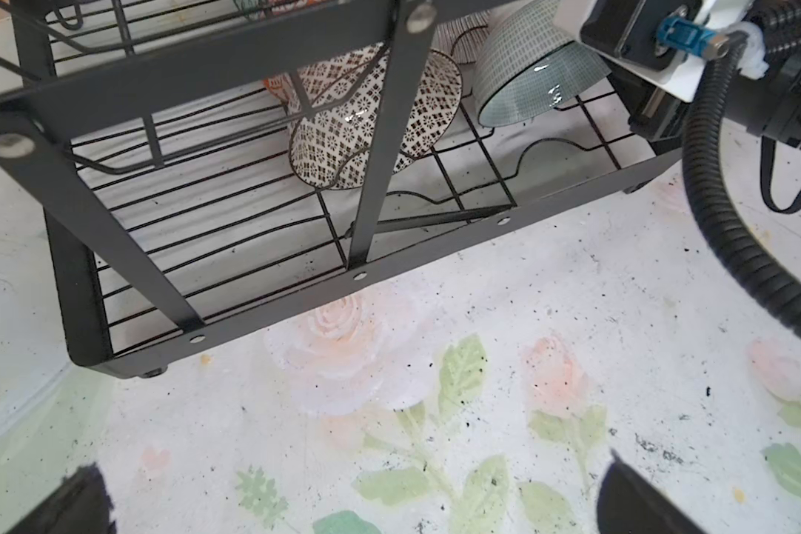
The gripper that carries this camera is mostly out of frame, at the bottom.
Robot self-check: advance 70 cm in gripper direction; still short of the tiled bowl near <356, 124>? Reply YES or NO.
NO

